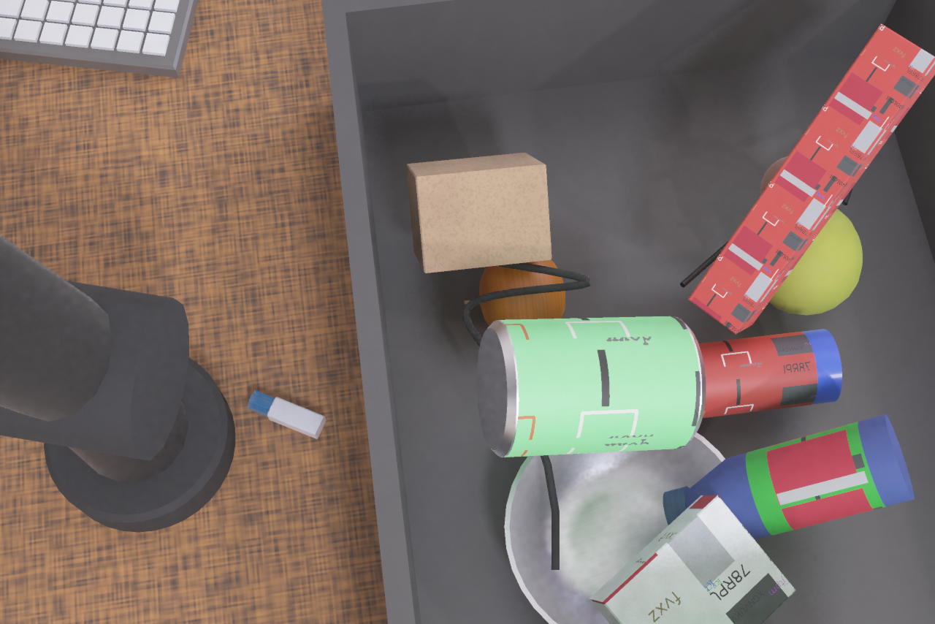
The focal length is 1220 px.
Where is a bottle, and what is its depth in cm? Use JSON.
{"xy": [806, 479], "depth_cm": 66.5}
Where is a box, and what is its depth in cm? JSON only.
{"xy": [814, 178], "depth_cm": 67.4}
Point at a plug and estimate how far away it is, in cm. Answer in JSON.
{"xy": [287, 413], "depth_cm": 77.8}
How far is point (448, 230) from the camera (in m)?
0.728
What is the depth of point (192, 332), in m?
0.811
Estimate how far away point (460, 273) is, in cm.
82.3
